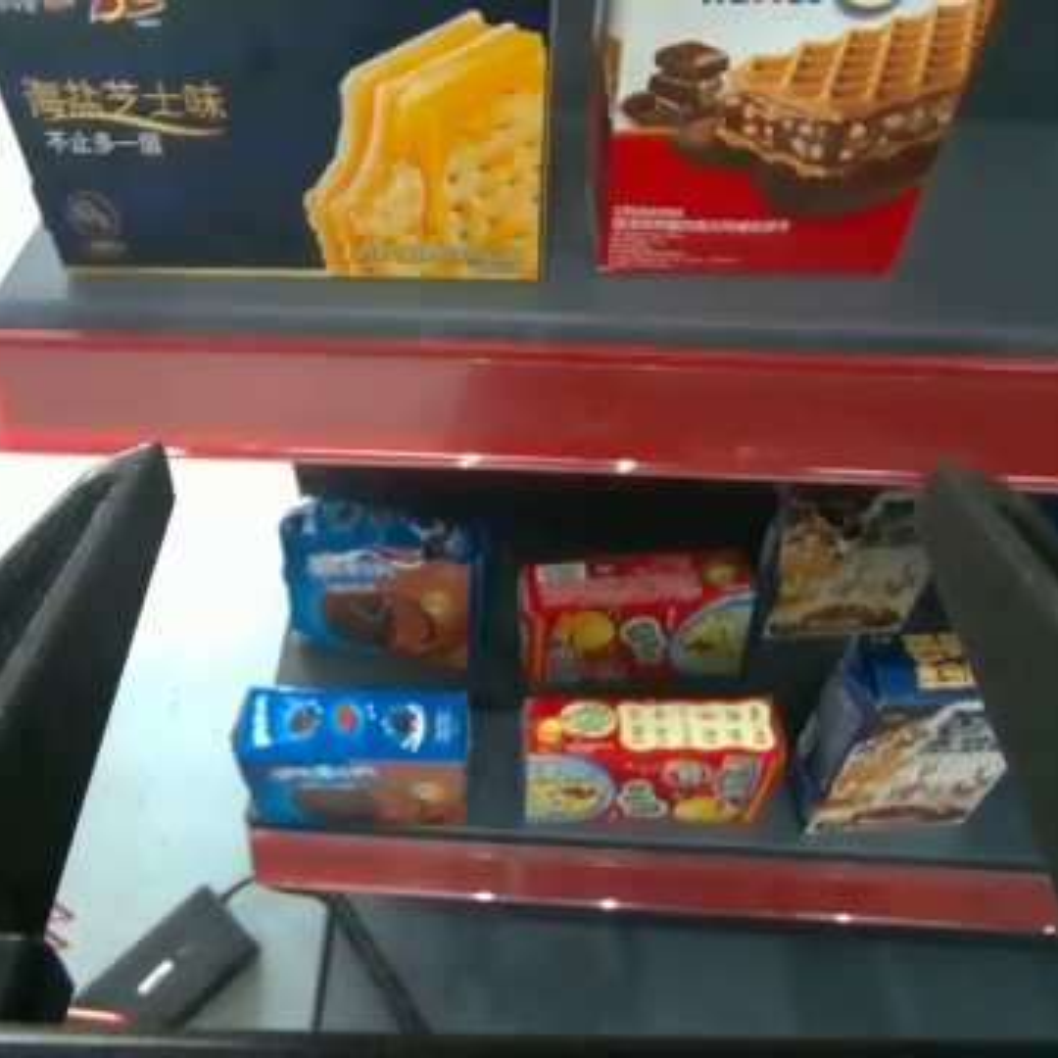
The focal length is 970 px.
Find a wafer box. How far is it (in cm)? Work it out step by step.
Pixel: (777, 104)
Opposite edges: (601, 136), (944, 136)
Size in pixels = 944 − 601 = 343 px
Physical size ≈ 9.6 cm
Depth = focal length × physical size / size in pixels = 970 × 9.6 / 343 = 27.1 cm
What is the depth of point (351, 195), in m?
0.28
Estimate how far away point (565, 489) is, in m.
0.67
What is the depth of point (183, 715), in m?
1.22
